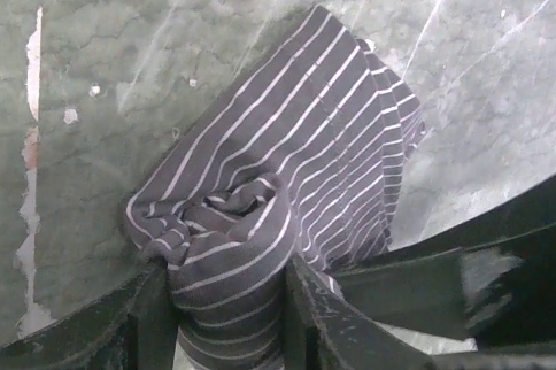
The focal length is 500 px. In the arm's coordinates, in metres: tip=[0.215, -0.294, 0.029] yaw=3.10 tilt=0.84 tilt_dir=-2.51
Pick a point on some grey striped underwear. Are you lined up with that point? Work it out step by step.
Grey striped underwear: at (275, 184)
Where the gripper would land if lowered straight down: (196, 236)
Gap right in the picture: about 0.008 m
Gap up in the picture: about 0.024 m
Picture right, in the arm's axes = (cos(yaw), sin(yaw)) = (cos(3.10), sin(3.10)) = (-0.999, 0.042)
Picture up, in the arm's axes = (-sin(yaw), cos(yaw)) = (-0.042, -0.999)
Move = gap right * picture right + gap up * picture up = 0.008 * (-0.999, 0.042) + 0.024 * (-0.042, -0.999) = (-0.009, -0.024) m
New position = tip + move = (0.215, -0.294) + (-0.009, -0.024) = (0.206, -0.318) m
Distance to move = sqrt((-0.009)^2 + (-0.024)^2) = 0.026 m
Lined up (within 0.02 m)? 0.026 >= 0.02, so no
